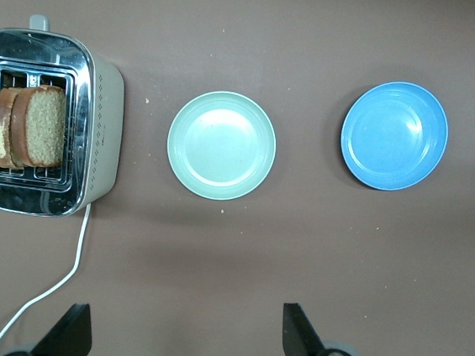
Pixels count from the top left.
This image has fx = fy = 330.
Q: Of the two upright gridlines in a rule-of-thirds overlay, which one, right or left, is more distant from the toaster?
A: right
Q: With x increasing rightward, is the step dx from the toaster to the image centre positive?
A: yes
